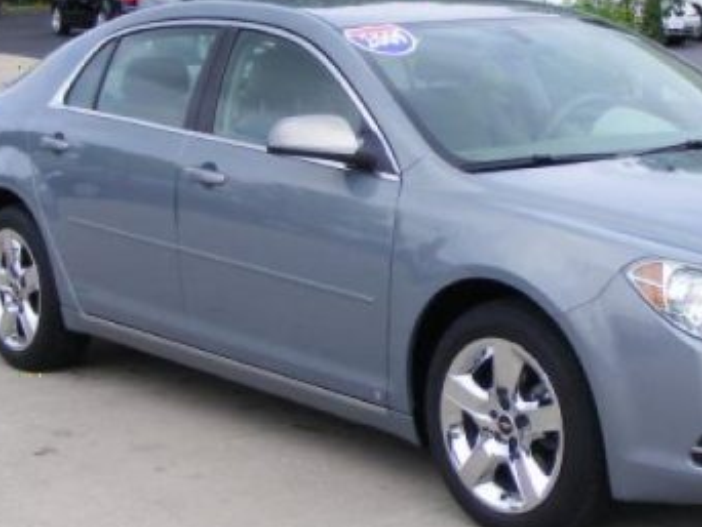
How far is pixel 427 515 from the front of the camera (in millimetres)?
6219

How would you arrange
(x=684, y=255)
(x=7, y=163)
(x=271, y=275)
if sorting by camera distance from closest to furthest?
(x=684, y=255) → (x=271, y=275) → (x=7, y=163)

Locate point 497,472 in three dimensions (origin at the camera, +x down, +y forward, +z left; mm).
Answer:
(640, 5969, -448)

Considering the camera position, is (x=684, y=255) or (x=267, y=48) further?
(x=267, y=48)

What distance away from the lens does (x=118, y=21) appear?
7.98 metres

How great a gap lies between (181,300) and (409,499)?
4.31 ft

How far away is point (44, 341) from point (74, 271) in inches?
17.8

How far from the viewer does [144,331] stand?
746 centimetres

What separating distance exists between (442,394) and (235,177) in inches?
51.1

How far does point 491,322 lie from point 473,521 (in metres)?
0.65

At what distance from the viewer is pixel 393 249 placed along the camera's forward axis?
6265mm

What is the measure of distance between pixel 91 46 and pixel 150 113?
0.66 meters

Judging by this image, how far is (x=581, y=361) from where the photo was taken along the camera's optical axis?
18.6 ft

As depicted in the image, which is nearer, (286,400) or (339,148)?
(339,148)

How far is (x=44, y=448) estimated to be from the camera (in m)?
7.13

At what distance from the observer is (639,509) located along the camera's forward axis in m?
6.19

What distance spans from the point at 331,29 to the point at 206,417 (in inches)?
63.5

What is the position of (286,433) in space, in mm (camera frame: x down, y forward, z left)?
(628, 7236, 238)

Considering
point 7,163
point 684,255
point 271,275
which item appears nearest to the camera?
point 684,255

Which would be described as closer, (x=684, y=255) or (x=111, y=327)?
(x=684, y=255)

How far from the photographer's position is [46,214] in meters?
7.94

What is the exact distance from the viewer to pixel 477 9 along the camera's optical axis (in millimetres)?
7365

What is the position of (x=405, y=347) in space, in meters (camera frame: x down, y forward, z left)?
(0.27, 6.23, -0.17)
